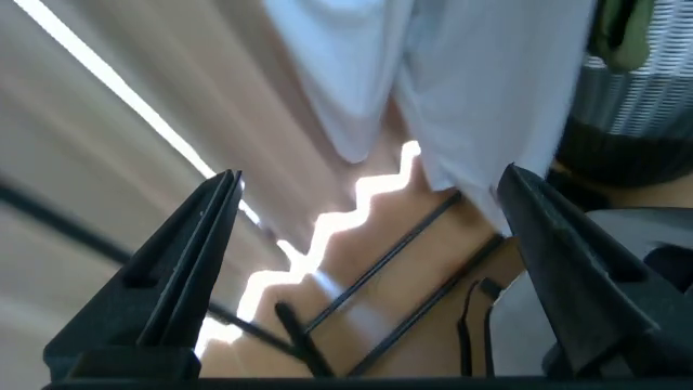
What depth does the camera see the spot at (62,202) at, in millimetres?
513mm

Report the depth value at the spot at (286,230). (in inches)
31.9in

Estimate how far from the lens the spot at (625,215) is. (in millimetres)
547mm

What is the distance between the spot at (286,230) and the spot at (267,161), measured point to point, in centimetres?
18.7cm

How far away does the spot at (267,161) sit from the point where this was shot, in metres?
0.697m

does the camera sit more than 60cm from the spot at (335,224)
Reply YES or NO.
YES

